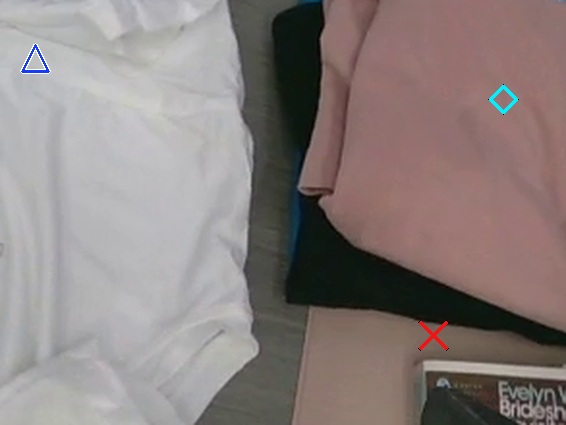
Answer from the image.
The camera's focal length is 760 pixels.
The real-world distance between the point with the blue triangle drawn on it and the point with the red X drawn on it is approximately 29.1 cm.
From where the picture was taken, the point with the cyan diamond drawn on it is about 48.1 cm away.
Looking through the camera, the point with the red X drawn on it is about 47.0 cm away.
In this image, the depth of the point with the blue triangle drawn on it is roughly 44.7 cm.
